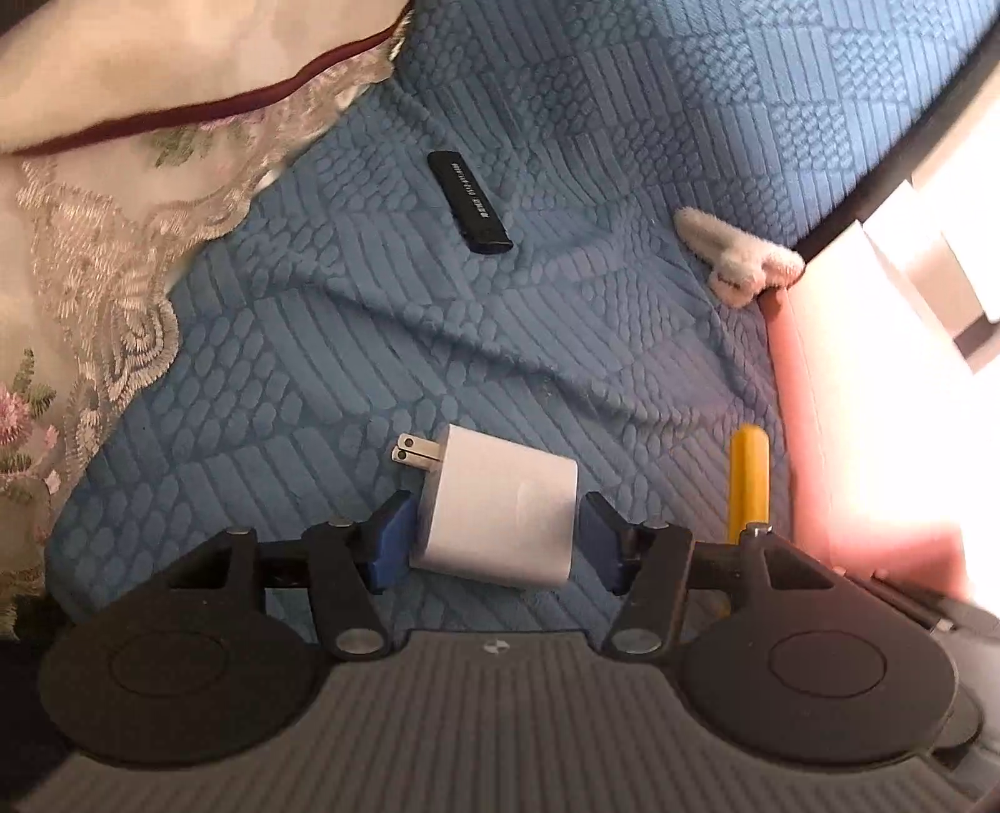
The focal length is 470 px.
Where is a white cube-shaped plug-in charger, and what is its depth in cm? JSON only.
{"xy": [500, 516], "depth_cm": 15.0}
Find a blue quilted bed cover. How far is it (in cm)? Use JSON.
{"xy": [388, 351], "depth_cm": 20.2}
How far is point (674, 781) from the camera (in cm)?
3.5
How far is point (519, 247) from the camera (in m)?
0.265
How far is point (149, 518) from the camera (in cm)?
13.2
